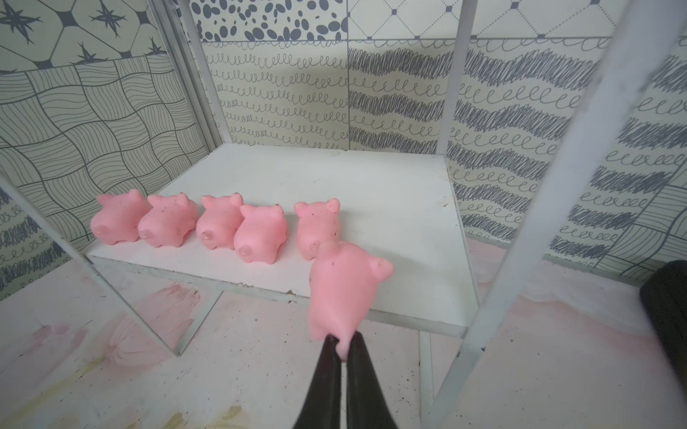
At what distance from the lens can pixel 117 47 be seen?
0.439 meters

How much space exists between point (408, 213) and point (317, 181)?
9.8 centimetres

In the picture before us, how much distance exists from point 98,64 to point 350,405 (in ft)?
2.063

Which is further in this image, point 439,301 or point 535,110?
point 535,110

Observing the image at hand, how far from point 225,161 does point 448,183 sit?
0.832 feet

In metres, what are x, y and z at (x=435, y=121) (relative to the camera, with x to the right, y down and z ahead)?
(0.144, -0.126, 0.364)

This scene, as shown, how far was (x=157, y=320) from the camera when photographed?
12.55 inches

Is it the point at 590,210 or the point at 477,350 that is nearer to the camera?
the point at 477,350

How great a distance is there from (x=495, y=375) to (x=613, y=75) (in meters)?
0.294

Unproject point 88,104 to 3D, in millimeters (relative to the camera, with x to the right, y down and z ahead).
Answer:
(-443, -173, 421)

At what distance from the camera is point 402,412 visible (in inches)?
9.19

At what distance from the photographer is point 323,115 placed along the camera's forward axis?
44.9cm

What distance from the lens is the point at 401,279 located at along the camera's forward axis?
152mm

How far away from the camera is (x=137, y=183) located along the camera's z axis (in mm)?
515

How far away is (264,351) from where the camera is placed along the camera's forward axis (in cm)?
28.2

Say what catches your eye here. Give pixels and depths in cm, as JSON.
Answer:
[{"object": "sixth pig", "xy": [344, 293], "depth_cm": 9.5}]

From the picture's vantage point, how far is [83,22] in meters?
0.395

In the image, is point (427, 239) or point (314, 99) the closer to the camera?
point (427, 239)
